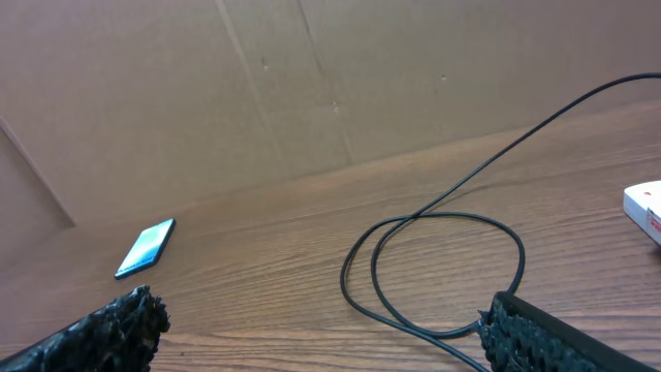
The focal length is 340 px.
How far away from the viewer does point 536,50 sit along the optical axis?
0.493m

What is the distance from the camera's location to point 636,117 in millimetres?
447

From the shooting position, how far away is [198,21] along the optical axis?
0.591 metres

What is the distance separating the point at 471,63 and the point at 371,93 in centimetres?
16.4

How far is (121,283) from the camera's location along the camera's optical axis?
1.814ft

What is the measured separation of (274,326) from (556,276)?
26.8cm

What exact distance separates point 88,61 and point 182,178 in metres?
0.300

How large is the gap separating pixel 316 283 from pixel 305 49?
393 mm

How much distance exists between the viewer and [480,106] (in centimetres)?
54.7

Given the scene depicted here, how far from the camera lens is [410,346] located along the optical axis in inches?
10.81

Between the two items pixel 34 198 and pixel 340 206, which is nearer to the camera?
pixel 340 206

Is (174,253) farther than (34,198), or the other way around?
(34,198)

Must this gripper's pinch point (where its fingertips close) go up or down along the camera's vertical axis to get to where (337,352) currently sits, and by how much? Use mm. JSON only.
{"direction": "down", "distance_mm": 114}

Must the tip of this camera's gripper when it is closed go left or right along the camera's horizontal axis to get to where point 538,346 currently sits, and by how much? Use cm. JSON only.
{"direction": "right", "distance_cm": 4.7}

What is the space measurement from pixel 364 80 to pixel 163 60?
39.0 centimetres

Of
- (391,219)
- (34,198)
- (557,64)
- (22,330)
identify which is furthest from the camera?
(34,198)

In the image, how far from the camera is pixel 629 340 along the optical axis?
0.731 ft

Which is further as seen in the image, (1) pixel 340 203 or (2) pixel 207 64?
(2) pixel 207 64

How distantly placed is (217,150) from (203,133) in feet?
0.141

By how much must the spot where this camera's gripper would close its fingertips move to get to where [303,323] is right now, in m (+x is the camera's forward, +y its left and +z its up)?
(0.243, 0.024, -0.106)

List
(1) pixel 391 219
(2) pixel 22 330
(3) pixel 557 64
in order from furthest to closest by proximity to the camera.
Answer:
1. (2) pixel 22 330
2. (3) pixel 557 64
3. (1) pixel 391 219

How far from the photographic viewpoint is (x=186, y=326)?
1.305ft

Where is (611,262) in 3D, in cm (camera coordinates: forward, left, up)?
(27.5, -23.6, -6.5)

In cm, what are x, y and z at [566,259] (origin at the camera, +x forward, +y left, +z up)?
(29.4, -21.2, -6.7)

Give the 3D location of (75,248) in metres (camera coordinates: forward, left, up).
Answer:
(0.790, 0.599, -0.153)

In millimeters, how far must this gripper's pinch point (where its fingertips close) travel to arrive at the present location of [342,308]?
259

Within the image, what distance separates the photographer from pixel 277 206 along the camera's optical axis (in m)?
0.599
